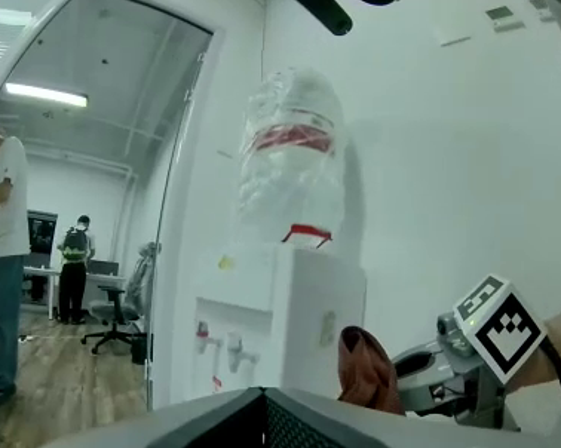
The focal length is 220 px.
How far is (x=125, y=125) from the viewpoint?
304.4 centimetres

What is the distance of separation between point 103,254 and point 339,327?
14.127 ft

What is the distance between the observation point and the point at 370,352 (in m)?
0.18

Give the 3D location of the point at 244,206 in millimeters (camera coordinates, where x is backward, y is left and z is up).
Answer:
(-500, 79, 39)

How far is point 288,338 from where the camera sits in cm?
29.9

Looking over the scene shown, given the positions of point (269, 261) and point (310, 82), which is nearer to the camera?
point (269, 261)

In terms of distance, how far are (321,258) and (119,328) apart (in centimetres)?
247.1

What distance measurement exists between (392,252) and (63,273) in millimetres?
3687

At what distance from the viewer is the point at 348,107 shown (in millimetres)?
722

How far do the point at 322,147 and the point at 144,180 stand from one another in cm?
410.7

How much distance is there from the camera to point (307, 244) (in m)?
0.46

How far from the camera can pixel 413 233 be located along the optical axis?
48.0 centimetres

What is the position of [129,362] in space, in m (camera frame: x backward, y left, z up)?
(-1.441, 1.318, -1.139)

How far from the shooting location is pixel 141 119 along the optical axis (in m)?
3.05

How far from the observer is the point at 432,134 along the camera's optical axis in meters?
0.50

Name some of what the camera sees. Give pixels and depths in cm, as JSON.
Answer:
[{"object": "dispenser", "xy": [278, 322], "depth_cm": 31.3}, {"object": "cloth", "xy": [362, 367], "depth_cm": 17.3}]

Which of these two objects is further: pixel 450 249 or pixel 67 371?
pixel 67 371

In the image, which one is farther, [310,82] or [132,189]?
[132,189]
